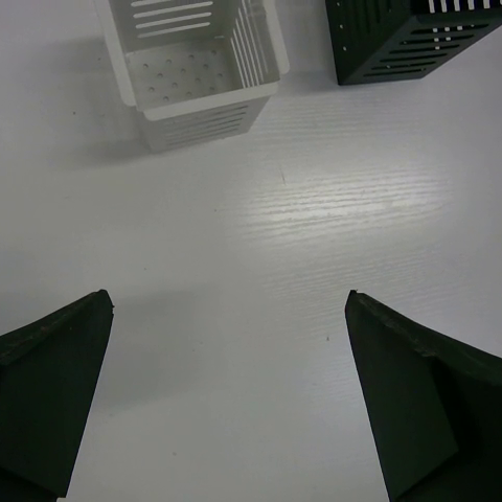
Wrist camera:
how far left or right do the fingers have to go to be in line with the white bin at [198, 65]
I need it in centimetres. Digits only. Use signs: + is right. -2.6
Must the end effector translate rightward to align with the black bin at [386, 41]? (Y/N) Y
Estimate the camera's range to the white bin at [198, 65]. I need it in centimetres. Digits only. 30.0
How far to go forward till I'm level with the black bin at [386, 41] in centimetres? Digits only. 17.1
